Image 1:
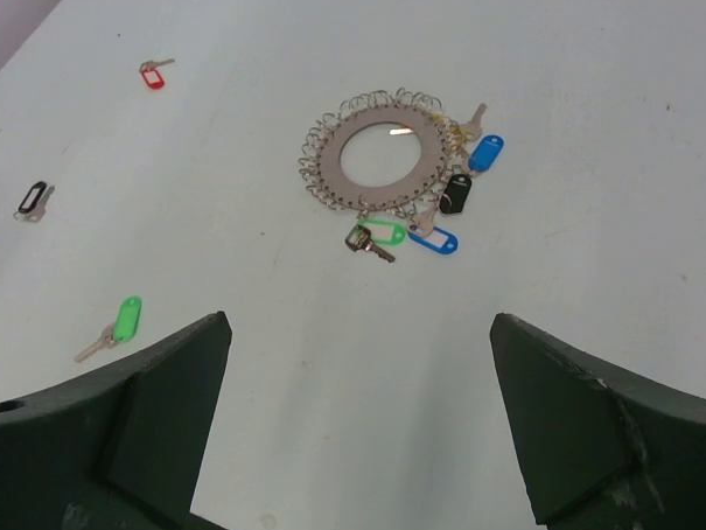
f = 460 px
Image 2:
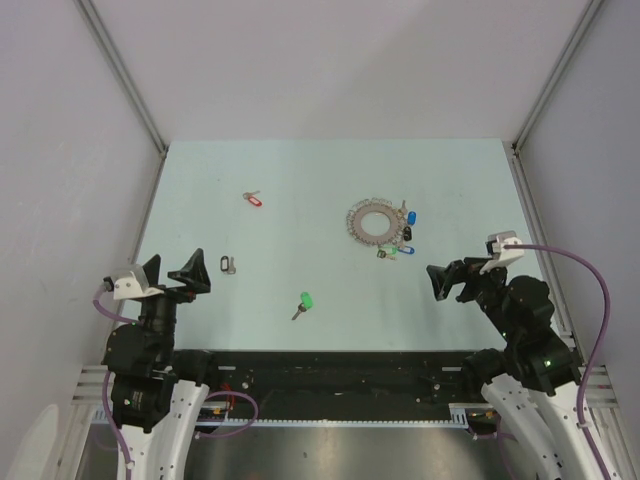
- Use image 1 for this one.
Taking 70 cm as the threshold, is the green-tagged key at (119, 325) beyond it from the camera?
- No.
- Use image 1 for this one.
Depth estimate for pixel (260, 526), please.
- 34.0 cm.
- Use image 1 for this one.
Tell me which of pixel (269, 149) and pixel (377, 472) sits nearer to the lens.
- Pixel (377, 472).
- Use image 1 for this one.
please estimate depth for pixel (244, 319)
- 42.3 cm.
